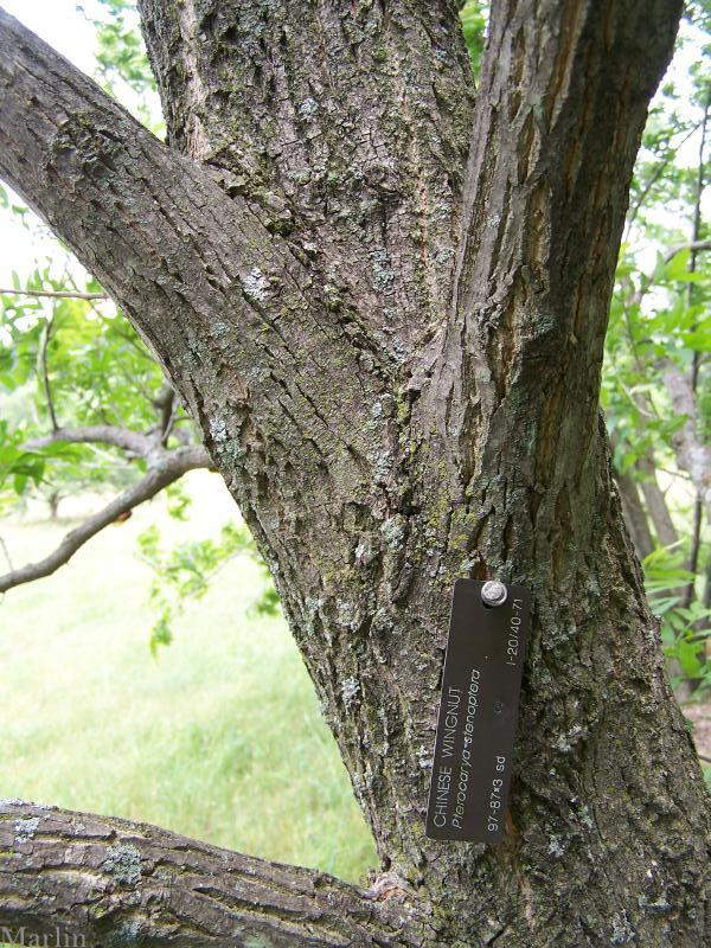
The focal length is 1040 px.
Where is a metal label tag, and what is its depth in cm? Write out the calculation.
Pixel: (478, 712)
Edge pixels: (463, 840), (492, 584)
Span in the image = sqrt((492 - 463)^2 + (840 - 584)^2) = 258 px
True span: about 10.0 cm
Distance from the camera = focal length * true span / span in the image = 1040 * 10.0 / 258 = 40.3 cm
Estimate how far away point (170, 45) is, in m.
0.456
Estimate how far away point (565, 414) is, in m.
0.394
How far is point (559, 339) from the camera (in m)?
0.385
